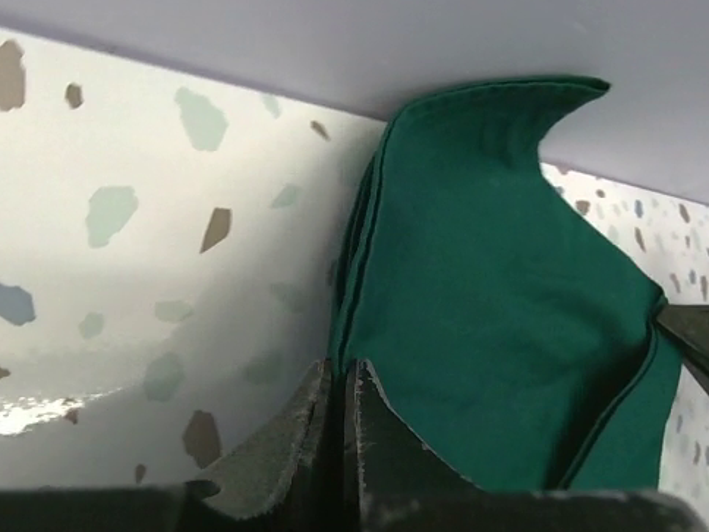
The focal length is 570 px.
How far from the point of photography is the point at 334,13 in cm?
18.3

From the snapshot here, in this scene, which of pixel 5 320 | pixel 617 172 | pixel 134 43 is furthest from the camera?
pixel 617 172

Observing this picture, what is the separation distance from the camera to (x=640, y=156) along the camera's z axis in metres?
0.363

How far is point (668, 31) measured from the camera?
218mm

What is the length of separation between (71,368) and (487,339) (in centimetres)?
17.2

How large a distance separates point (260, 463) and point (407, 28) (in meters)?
0.160

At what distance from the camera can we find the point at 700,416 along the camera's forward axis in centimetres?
42.8

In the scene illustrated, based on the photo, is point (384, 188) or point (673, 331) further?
point (673, 331)

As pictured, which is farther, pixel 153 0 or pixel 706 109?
pixel 706 109

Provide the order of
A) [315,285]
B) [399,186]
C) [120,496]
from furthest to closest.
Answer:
[399,186]
[315,285]
[120,496]

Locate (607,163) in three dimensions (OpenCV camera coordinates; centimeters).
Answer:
(16.6, -6.7, 36.9)

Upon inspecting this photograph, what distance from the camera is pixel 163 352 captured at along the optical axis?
17.3cm

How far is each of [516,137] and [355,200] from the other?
95 millimetres

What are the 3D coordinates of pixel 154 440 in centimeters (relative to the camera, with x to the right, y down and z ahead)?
(-5.8, 5.0, 16.6)

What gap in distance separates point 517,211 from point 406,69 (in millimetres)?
102

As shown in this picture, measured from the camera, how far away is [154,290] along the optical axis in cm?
17.5

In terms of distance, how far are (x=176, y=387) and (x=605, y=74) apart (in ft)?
0.711

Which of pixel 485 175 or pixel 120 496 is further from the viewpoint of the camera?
pixel 485 175

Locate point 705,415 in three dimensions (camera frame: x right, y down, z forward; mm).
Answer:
(275, 117, 433)

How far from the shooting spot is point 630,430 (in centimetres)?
30.9

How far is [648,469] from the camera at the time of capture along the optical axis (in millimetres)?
322

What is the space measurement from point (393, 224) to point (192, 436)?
0.367ft

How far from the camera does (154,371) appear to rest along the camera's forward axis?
0.170 metres
